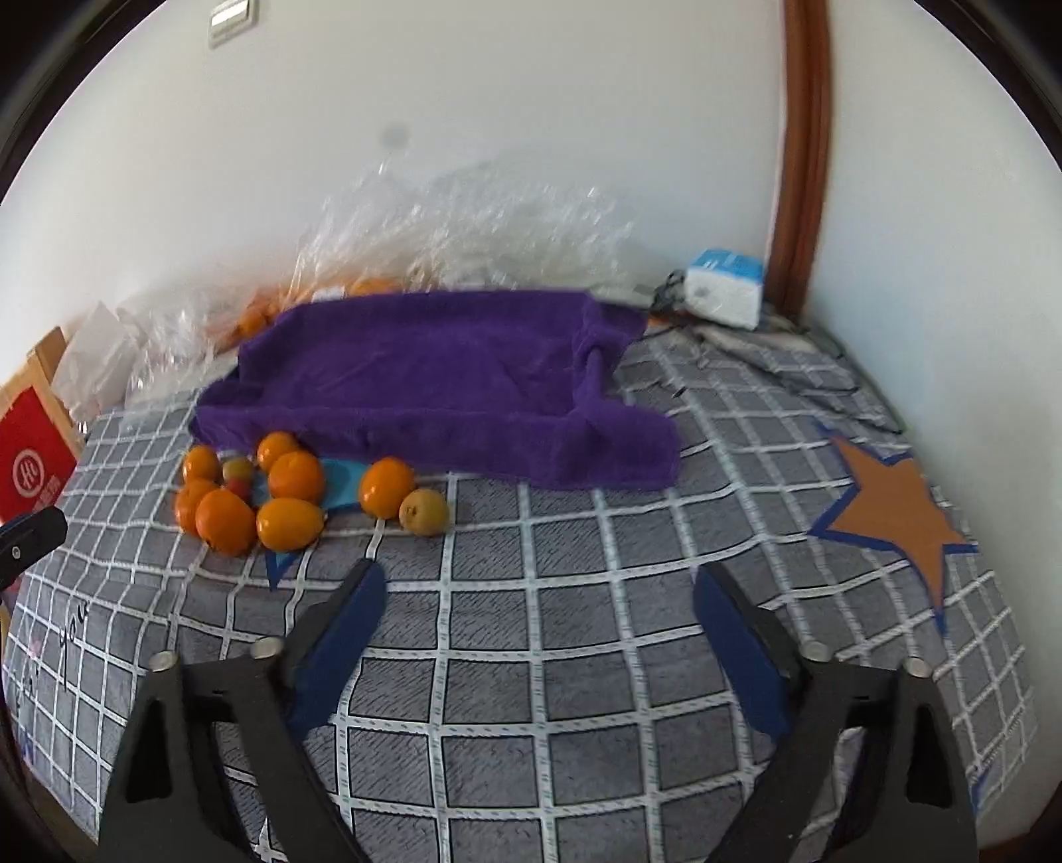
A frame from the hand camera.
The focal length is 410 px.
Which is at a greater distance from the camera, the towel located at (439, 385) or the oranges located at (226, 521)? towel
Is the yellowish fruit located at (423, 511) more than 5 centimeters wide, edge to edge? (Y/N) N
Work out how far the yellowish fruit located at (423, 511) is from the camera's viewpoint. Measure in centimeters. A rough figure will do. 21
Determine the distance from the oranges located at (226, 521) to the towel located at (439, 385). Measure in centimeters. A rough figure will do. 19
